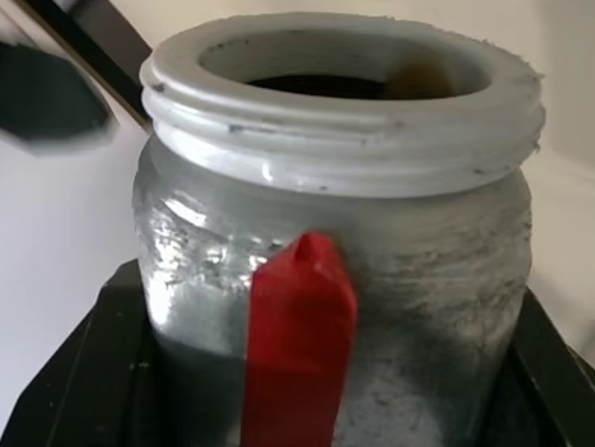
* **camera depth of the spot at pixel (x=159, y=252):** 6.5 cm
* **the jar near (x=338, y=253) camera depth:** 5.8 cm
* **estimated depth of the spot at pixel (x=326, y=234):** 5.8 cm
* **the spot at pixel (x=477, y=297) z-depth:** 6.2 cm
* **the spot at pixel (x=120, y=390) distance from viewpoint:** 6.3 cm
